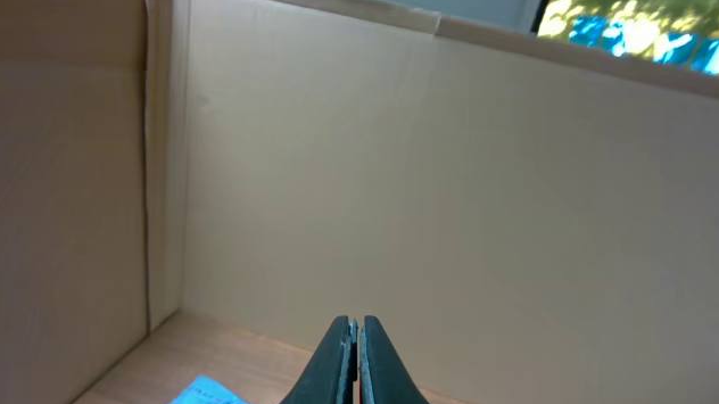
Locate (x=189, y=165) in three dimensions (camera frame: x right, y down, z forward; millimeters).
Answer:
(-376, -80, 816)

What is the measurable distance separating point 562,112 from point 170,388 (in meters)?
0.926

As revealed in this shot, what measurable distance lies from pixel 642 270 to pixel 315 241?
631 millimetres

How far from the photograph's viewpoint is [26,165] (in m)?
0.505

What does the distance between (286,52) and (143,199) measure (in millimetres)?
414

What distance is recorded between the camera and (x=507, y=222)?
2.284 ft

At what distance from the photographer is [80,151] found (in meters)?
0.580

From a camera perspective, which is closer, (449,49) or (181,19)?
(449,49)

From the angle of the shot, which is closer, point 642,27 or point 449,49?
point 449,49

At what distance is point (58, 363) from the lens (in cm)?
64.2

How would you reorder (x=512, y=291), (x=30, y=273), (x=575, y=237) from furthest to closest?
(x=512, y=291), (x=575, y=237), (x=30, y=273)

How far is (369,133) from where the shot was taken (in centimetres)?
70.1

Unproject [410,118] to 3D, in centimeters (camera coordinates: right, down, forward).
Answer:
(9.2, -15.1, 67.5)

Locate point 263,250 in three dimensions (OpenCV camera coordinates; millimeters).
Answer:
(-220, 112, 846)

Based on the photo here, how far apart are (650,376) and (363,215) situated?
663 mm

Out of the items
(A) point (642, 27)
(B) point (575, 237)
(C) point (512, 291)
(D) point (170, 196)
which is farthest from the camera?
(A) point (642, 27)

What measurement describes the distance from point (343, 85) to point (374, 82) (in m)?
0.060

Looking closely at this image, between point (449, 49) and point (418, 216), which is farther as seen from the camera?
point (418, 216)

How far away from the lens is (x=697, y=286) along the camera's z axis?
0.656m

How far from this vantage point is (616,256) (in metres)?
0.671

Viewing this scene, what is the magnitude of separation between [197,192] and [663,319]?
98.6 centimetres

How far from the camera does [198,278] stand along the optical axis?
0.918m

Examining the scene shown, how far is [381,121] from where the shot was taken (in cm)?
68.8
